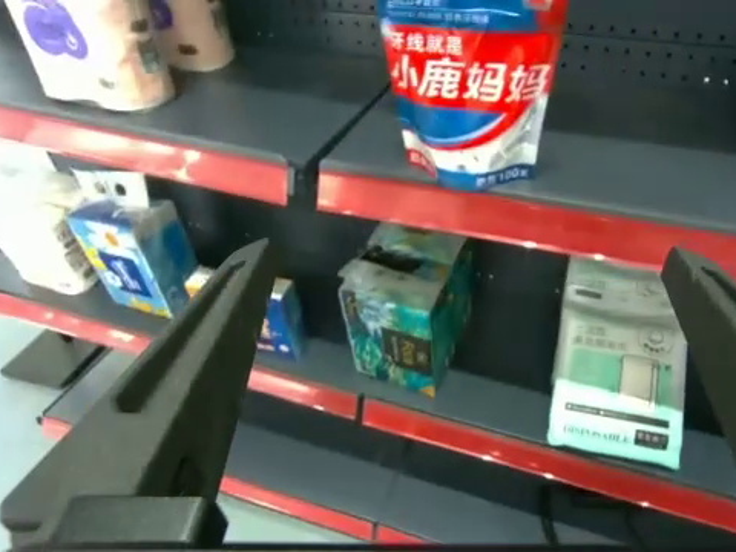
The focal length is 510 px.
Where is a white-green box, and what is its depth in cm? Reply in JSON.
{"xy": [615, 376], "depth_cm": 68.3}
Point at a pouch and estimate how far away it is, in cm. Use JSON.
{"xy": [474, 85], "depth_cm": 40.5}
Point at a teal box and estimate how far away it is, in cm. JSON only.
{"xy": [405, 307], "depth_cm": 62.7}
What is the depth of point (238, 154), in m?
0.492
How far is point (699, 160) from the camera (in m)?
0.488
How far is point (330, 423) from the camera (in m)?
1.070
